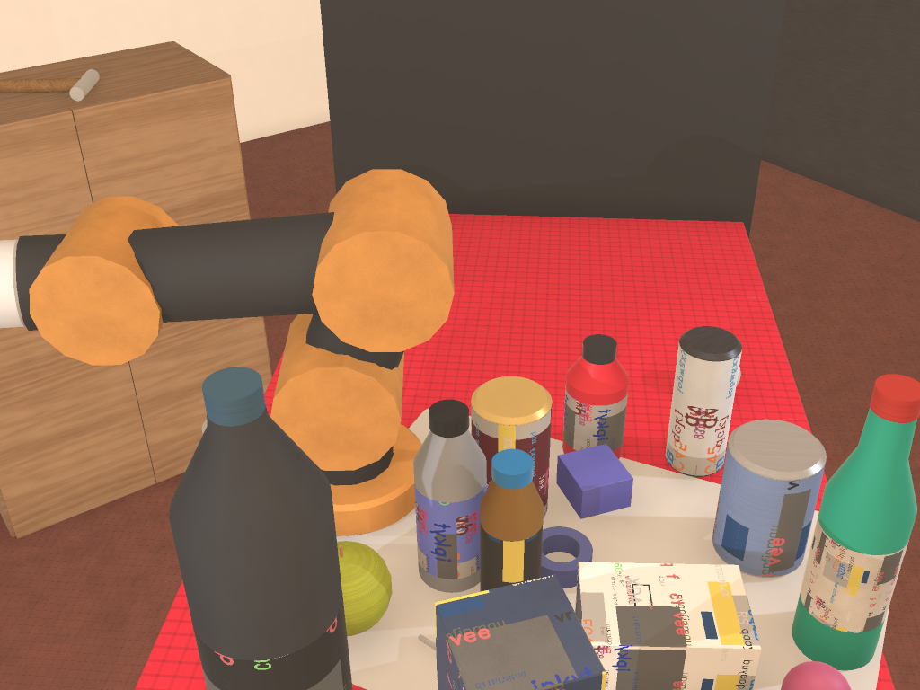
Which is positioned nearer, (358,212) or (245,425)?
(245,425)

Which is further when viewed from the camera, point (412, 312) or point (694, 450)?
point (694, 450)

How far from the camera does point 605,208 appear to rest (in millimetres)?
1380

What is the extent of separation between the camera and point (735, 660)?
68.6 cm

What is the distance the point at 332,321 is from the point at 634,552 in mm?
319

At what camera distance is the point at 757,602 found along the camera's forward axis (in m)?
0.797

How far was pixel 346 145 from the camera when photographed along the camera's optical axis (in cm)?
136.6

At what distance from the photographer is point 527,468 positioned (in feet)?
2.380

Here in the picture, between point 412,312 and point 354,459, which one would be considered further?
point 354,459

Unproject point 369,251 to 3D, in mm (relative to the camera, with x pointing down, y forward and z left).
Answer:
(-68, 730, 65)

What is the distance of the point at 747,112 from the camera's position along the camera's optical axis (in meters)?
1.291

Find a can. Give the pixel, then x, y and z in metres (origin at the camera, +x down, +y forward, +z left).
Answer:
[767, 497], at (0.116, 0.771, -0.234)

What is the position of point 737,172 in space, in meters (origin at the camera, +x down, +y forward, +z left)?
(-0.228, 1.335, -0.365)

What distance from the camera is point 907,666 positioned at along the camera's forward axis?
74.71 inches

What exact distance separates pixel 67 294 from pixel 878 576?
64.2 centimetres

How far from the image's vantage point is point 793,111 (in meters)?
3.770

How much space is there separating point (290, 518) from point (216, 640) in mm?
92

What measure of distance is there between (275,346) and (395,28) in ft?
5.576
